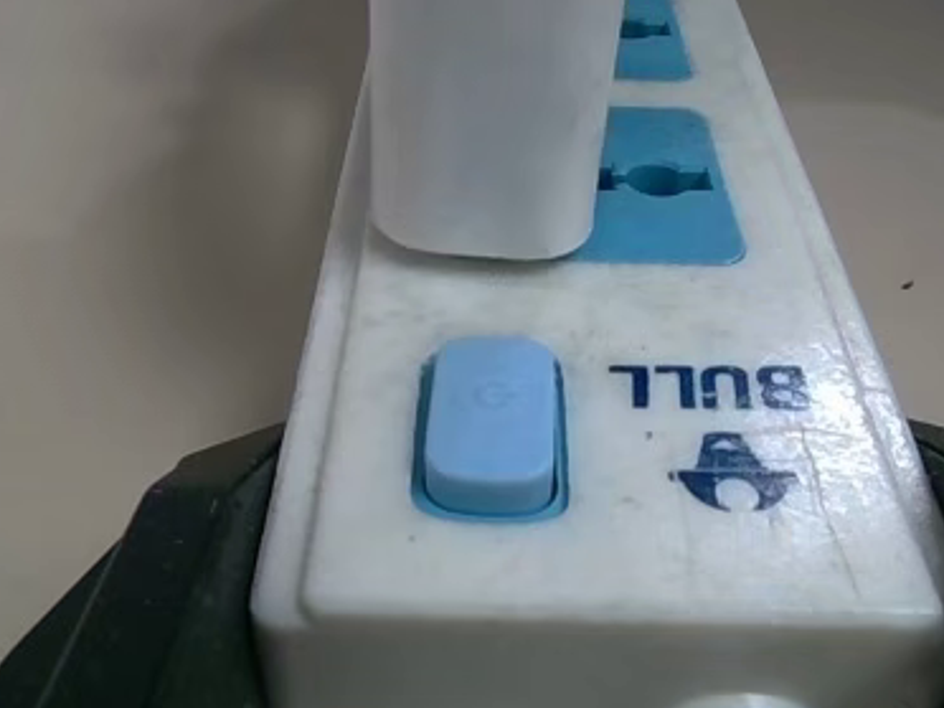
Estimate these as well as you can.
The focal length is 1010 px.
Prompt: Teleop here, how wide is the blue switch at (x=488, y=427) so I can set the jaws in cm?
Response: 1.2 cm

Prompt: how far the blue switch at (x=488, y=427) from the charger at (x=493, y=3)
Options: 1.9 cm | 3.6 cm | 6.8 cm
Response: 3.6 cm

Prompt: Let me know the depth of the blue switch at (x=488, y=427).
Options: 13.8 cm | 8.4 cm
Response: 8.4 cm

